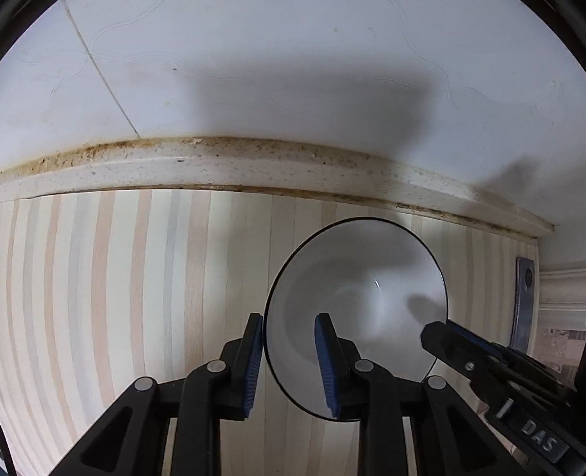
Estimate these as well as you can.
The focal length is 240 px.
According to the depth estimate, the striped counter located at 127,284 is 5.8 in from the camera.
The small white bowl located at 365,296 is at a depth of 6.0 in.
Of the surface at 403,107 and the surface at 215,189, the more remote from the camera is the surface at 215,189.
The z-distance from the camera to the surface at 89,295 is 5.5 in.
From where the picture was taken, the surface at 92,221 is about 5.9 in away.
